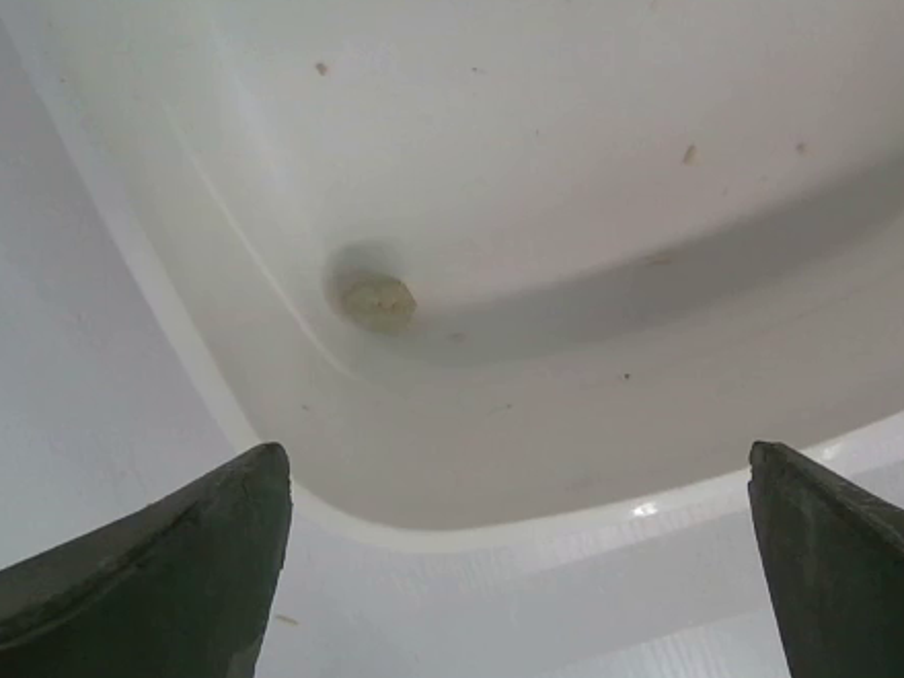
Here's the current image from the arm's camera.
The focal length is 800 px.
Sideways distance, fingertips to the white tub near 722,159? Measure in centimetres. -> 6.9 to the right
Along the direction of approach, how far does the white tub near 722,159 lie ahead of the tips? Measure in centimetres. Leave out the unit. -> 14.8
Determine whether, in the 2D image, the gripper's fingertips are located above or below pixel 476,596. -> above
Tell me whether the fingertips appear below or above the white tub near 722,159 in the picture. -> below
